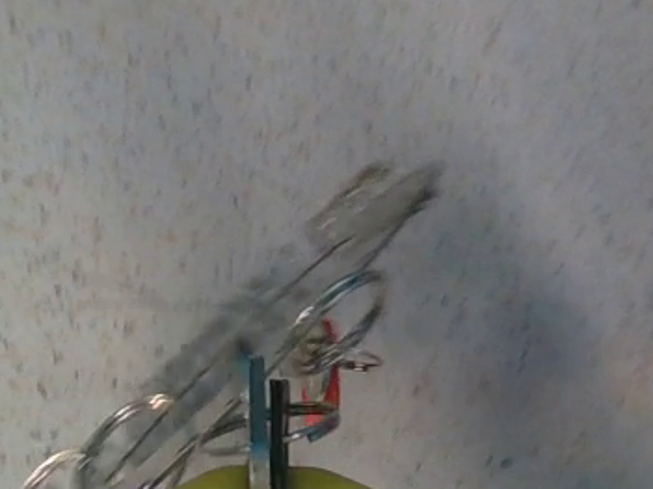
distance camera the small red key at pixel (332, 391)
Use mm. A rough figure will do.
Answer: approx. 271 mm
The surface at (185, 281) is how far from the camera? Use mm. A rough figure will do.
Answer: approx. 277 mm
Tell me how far into the scene the surface at (579, 339) sits, measured from the camera. Use mm. A rough figure will do.
Answer: approx. 297 mm
